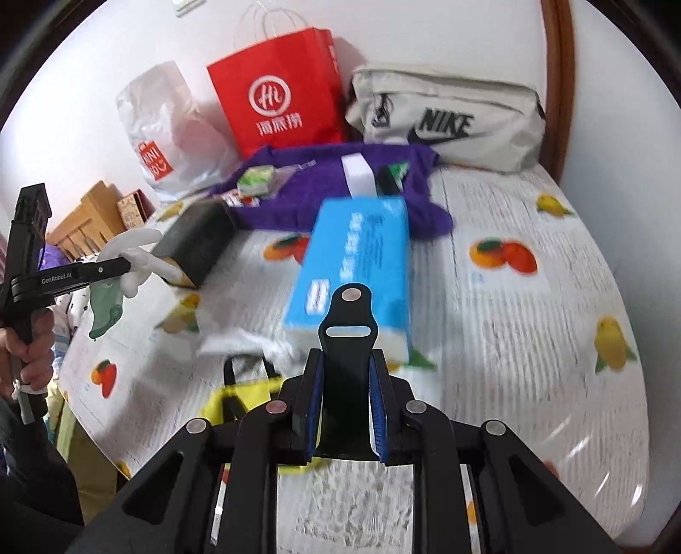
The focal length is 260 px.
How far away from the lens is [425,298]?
0.241 meters

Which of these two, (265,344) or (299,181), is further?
(299,181)

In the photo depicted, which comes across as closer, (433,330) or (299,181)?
(433,330)

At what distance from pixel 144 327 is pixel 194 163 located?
358mm

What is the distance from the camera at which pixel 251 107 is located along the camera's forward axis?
0.402 metres

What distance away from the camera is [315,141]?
45.7 centimetres

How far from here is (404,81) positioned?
0.327 meters

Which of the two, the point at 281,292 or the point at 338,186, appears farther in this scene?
the point at 338,186

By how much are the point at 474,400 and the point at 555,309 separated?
134 mm

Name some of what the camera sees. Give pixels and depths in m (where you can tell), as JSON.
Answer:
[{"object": "yellow bag", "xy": [238, 400]}, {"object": "black strap", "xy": [229, 373], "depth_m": 0.223}]

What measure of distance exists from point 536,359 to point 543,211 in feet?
0.801

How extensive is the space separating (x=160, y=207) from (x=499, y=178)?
0.764 metres

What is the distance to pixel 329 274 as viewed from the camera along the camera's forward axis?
0.659 ft

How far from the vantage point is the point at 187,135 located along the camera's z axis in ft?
1.297

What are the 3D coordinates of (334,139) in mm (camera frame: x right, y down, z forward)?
(-22, -294, 454)

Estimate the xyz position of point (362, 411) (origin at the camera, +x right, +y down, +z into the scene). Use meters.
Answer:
(0.007, 0.052, 0.104)

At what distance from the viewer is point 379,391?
0.085 meters

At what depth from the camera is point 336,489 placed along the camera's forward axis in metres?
0.149
